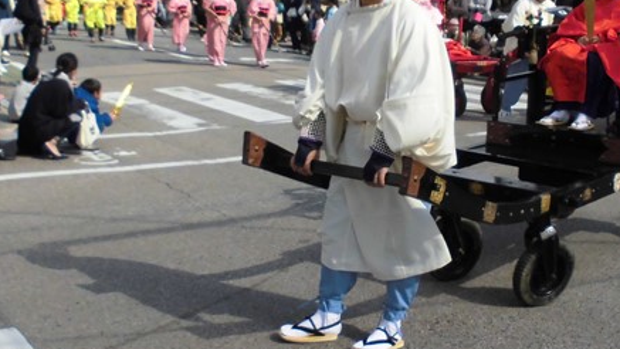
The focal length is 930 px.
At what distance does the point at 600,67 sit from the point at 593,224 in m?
1.58

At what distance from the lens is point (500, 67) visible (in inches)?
273

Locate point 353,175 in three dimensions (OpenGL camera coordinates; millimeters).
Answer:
(204, -3, -4311)

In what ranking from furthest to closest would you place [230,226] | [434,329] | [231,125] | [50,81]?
[231,125]
[50,81]
[230,226]
[434,329]

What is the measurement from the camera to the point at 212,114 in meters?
12.4

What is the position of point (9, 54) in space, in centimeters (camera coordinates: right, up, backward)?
(-620, 248, -1942)

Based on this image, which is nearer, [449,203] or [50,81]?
[449,203]

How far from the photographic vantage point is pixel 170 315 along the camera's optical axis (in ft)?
17.1

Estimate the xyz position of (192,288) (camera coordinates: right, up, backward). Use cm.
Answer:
(-71, -69, -568)

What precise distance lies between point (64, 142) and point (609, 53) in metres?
6.11

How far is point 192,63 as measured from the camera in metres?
18.8

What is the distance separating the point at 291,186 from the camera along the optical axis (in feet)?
27.3

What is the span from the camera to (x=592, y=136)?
5922 millimetres

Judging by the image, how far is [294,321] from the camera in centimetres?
515

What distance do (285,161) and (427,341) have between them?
1.19 meters

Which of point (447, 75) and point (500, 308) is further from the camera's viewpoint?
point (500, 308)

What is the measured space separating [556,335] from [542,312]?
34 cm

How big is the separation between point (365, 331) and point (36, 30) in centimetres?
1203

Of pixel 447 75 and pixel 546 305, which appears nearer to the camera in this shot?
pixel 447 75

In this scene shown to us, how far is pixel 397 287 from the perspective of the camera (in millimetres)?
4599

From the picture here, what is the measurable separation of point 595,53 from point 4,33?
628 cm

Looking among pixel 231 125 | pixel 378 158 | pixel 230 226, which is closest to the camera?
pixel 378 158

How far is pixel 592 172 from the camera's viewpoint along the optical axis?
5.72m
